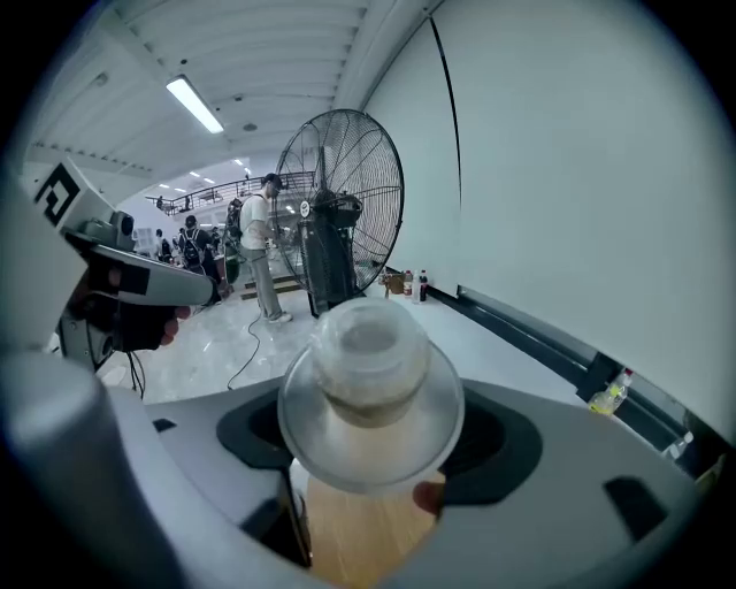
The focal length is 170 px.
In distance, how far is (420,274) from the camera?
1.245m

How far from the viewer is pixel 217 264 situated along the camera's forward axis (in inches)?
96.00

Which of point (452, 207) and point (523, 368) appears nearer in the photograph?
point (523, 368)

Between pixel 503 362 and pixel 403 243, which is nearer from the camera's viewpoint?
pixel 503 362

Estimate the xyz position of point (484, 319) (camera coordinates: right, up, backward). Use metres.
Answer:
(0.671, -0.159, -0.917)

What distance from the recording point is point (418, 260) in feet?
4.268

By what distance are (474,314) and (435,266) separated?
40.1 cm

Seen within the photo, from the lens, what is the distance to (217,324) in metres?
1.851

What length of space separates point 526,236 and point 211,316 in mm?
3411

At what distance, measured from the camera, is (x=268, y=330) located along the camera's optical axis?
5.690ft

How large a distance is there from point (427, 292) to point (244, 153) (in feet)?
12.876

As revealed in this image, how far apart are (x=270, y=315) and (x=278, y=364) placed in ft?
2.601

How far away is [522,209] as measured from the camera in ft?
1.675

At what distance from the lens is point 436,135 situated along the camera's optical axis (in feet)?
2.630

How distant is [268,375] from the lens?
1155 mm

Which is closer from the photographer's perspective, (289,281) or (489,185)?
(489,185)

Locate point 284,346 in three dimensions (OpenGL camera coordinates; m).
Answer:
(-0.806, -0.508, -1.485)
